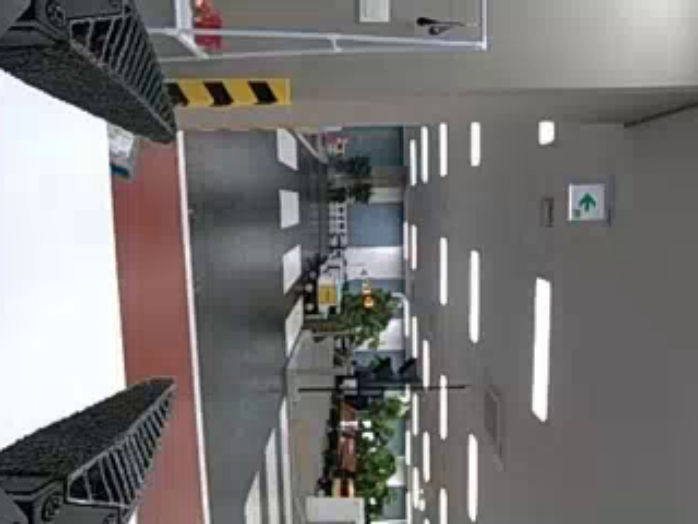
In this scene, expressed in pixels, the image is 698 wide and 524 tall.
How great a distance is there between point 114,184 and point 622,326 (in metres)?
2.926

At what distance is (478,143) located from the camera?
20.036 ft

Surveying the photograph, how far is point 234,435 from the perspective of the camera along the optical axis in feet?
13.125

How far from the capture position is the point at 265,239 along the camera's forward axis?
5.479 meters

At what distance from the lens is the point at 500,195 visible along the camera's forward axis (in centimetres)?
524.3

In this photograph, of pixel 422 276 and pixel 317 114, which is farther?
pixel 422 276

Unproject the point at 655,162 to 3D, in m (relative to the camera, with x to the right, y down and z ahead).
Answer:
(1.652, -0.535, 2.478)

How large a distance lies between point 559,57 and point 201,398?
293.0 cm

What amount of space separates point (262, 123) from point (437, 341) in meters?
7.662

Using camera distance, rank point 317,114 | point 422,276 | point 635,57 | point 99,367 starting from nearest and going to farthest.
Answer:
point 99,367 → point 635,57 → point 317,114 → point 422,276

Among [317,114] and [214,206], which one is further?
[214,206]

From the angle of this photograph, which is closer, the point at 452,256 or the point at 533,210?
the point at 533,210

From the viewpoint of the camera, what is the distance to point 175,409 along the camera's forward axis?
2.800m

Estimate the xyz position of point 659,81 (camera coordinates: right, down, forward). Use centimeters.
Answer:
(130.3, -75.5, 192.1)

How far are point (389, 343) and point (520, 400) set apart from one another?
21.976 feet

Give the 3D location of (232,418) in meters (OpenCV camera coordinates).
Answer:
(-0.971, 1.304, 3.969)

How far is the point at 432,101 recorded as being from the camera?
2.118 meters

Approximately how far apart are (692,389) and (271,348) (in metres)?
4.348

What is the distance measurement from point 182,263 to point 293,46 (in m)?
1.580

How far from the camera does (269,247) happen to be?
5.758 meters

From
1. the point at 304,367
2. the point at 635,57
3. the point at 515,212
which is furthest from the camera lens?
the point at 304,367

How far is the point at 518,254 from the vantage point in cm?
473.3

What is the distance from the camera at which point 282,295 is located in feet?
21.671
